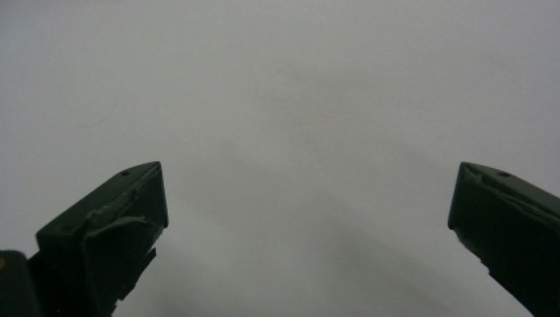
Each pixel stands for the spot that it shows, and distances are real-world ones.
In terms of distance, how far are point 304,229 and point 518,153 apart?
122 mm

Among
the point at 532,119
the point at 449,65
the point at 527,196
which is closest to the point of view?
the point at 527,196

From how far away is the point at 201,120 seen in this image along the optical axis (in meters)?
0.185

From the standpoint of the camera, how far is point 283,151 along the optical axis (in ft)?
0.555

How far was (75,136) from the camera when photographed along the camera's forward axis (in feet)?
0.623

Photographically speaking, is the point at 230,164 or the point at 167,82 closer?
the point at 230,164

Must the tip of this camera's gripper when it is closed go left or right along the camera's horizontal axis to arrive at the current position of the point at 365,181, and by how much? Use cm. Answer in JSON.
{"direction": "right", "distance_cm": 3.8}

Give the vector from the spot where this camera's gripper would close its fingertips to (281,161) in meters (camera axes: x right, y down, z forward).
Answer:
(-0.007, -0.004, 0.054)

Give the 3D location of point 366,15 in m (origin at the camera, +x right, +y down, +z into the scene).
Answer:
(0.063, -0.104, 0.208)

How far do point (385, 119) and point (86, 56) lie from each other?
22.6 centimetres

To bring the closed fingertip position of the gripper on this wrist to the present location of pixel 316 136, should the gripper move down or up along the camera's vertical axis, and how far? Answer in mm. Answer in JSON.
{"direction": "up", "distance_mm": 19}

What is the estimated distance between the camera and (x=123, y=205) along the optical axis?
0.069 m

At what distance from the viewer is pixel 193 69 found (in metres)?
0.204

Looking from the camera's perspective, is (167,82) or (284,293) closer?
(284,293)

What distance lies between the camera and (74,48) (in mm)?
227

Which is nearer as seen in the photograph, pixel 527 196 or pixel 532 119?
pixel 527 196

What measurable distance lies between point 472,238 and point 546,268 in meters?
0.019

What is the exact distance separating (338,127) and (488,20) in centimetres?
13.2

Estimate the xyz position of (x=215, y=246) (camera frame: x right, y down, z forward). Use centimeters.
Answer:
(-3.3, 4.6, 15.1)

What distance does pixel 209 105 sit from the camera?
0.189m

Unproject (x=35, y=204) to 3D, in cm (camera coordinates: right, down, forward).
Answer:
(-14.8, 2.8, 17.2)

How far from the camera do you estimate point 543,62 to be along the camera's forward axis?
0.175 metres

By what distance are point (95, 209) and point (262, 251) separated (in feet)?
0.320

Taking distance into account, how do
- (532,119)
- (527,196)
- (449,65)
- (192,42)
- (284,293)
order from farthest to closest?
(192,42), (449,65), (532,119), (284,293), (527,196)

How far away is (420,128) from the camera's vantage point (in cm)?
16.6

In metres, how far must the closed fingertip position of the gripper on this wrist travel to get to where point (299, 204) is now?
0.047

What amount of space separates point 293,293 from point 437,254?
0.072 m
